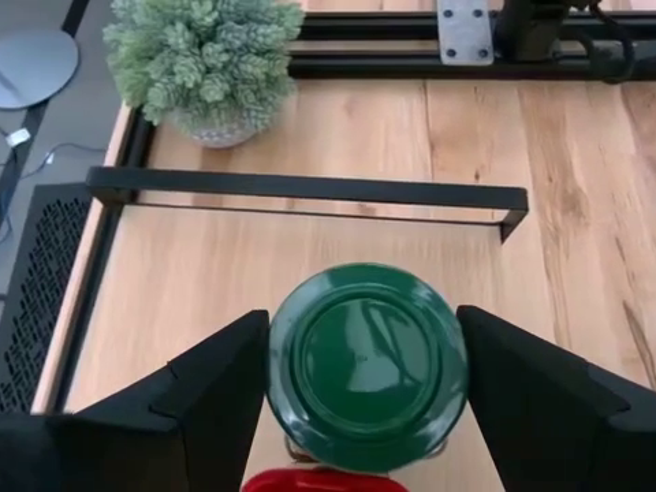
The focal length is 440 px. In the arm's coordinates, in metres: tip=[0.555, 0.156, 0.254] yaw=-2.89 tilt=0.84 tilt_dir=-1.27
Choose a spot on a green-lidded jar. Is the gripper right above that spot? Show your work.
Green-lidded jar: at (368, 353)
Spot straight below the gripper: (368, 327)
Gap right in the image ≈ -0.001 m
Gap up in the image ≈ -0.010 m
Image right, in the arm's axes = (cos(yaw), sin(yaw)) = (cos(-2.89), sin(-2.89)) = (-0.969, -0.249)
Image up, in the arm's axes = (-sin(yaw), cos(yaw)) = (0.249, -0.969)
Move = gap right * image right + gap up * image up = -0.001 * (-0.969, -0.249) + (-0.010) * (0.249, -0.969) = (-0.002, 0.010) m
Goal = tip + move = (0.555, 0.156) + (-0.002, 0.010) = (0.553, 0.166) m
Length of the move = sqrt((-0.002)^2 + 0.010^2) = 0.010 m
Lined up (within 0.02 m)? 0.010 < 0.02, so yes
